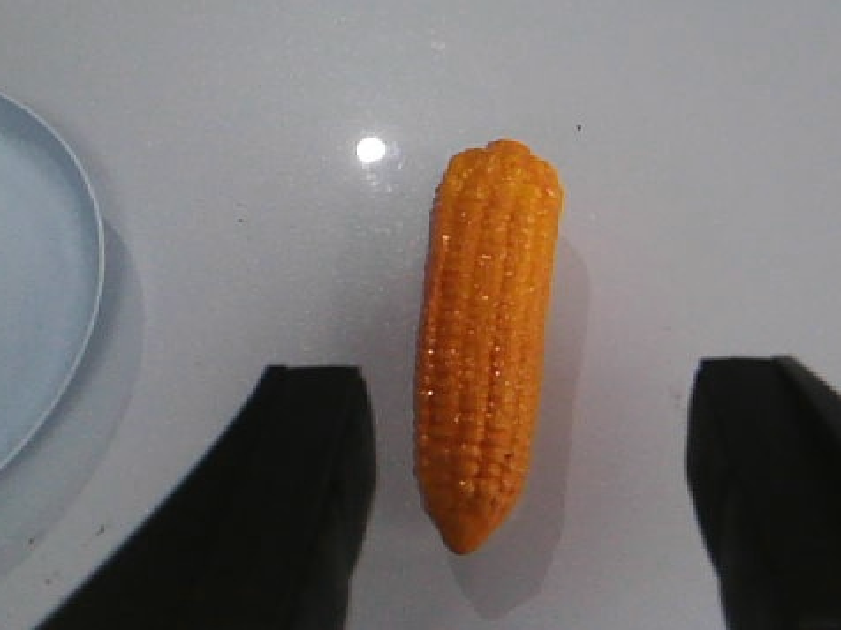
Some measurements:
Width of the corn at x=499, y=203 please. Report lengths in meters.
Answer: 0.041
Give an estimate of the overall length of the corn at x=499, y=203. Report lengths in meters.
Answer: 0.137
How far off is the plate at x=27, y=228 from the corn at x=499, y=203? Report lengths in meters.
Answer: 0.195
